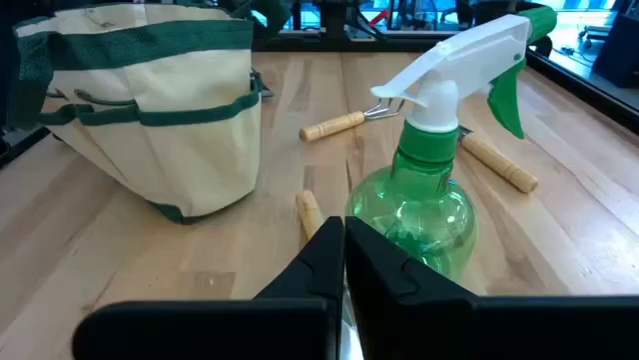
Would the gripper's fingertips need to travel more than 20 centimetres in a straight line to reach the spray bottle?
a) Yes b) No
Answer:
b
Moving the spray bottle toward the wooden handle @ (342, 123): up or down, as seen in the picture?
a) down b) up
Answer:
b
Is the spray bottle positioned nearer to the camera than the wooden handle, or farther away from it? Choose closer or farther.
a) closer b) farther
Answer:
a
